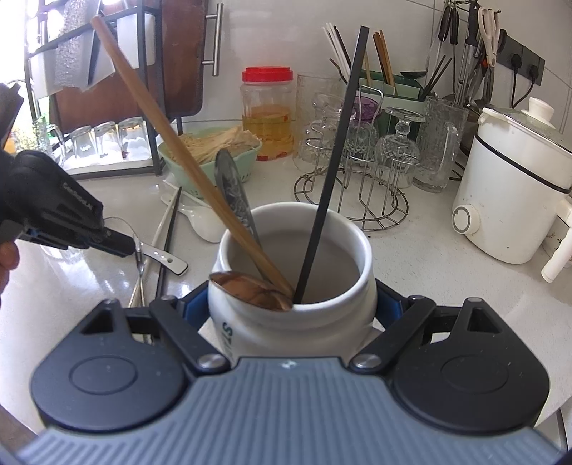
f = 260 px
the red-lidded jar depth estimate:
0.436 m
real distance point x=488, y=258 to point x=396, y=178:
0.183 m
